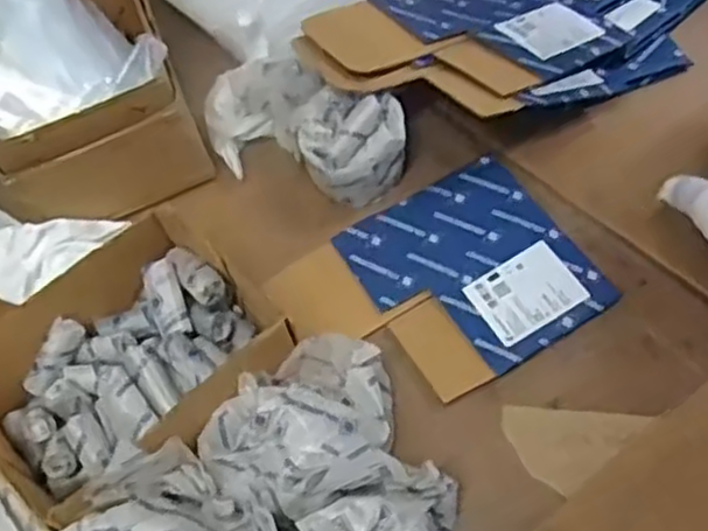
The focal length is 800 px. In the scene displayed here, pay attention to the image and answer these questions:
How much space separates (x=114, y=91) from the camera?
2.122 feet

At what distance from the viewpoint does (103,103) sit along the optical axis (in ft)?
2.042

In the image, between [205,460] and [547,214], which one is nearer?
[205,460]

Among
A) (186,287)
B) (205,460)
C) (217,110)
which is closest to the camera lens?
(205,460)

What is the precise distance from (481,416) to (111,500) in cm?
25.0

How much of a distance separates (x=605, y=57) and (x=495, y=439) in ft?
1.096

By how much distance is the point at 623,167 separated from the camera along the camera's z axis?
0.670m

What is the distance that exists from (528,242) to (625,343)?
0.348 ft

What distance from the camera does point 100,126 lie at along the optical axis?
0.627m

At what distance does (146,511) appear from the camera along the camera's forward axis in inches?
18.97

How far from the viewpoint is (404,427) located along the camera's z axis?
1.835 feet

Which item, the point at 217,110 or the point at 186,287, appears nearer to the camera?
the point at 186,287

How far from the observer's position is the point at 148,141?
68.6cm

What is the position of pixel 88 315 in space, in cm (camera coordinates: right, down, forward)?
(-19.9, 3.9, 60.7)

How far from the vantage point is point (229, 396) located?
1.758 feet

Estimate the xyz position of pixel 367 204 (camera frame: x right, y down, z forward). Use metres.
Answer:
(0.013, -0.050, 0.669)

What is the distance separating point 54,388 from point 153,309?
88 millimetres

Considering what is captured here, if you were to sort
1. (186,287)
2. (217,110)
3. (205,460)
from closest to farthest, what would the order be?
(205,460) < (186,287) < (217,110)

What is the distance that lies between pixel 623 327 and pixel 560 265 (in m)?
0.065

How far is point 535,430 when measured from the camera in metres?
0.545

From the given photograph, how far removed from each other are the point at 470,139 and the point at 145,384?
0.347 metres

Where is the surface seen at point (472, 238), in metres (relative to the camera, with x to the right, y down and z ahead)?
(0.095, -0.020, 0.626)
